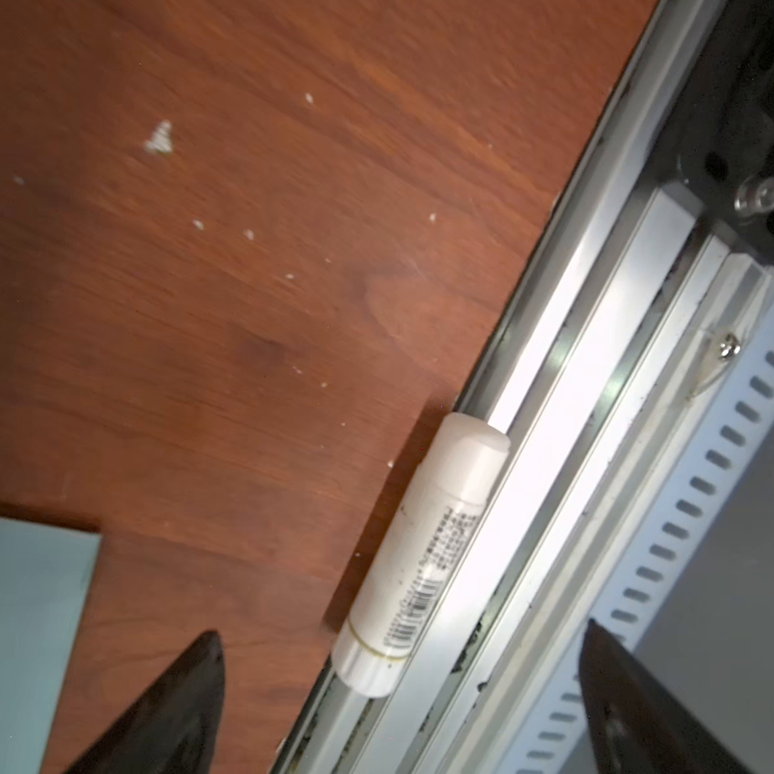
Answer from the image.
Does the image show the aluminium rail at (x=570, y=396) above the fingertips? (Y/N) Y.
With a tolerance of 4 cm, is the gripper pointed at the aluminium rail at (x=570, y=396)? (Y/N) N.
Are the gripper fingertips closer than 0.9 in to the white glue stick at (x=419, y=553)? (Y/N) N.
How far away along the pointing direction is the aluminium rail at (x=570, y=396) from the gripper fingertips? ~89 mm.
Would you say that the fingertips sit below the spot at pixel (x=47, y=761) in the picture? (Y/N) N.
